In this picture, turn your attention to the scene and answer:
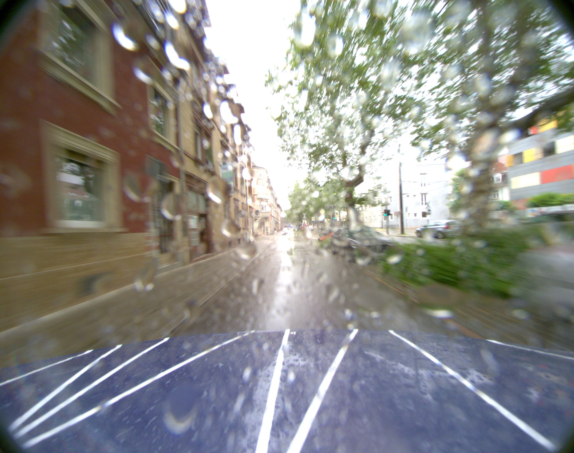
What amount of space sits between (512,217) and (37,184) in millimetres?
34304

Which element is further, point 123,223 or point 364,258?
point 364,258

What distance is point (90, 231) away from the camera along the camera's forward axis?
15.3 feet

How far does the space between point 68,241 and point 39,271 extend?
0.66 metres

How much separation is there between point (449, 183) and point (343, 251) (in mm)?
47407

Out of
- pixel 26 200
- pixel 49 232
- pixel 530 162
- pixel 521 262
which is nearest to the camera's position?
pixel 26 200

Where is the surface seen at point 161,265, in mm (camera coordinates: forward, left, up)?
(7148, 4499, -1305)

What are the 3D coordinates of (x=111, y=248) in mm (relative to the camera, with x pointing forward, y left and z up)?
(4985, 4370, -477)

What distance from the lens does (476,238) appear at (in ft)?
15.4

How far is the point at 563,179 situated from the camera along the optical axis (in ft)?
65.9

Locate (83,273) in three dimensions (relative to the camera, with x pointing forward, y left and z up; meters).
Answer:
(4.25, 4.33, -0.93)

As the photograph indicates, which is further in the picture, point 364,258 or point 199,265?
point 199,265

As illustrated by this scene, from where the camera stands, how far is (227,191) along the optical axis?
41.6 feet

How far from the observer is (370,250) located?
764 centimetres

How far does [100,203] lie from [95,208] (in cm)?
14

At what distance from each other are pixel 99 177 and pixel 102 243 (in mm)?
1585

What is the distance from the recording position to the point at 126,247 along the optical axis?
214 inches

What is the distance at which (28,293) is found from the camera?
3.34 m

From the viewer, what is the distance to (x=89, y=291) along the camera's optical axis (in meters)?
4.37

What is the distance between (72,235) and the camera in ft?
14.0

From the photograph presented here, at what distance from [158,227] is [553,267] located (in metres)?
10.3

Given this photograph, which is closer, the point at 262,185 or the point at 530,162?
the point at 530,162

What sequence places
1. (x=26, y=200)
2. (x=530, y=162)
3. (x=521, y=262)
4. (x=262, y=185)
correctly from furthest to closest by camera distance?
(x=262, y=185), (x=530, y=162), (x=521, y=262), (x=26, y=200)
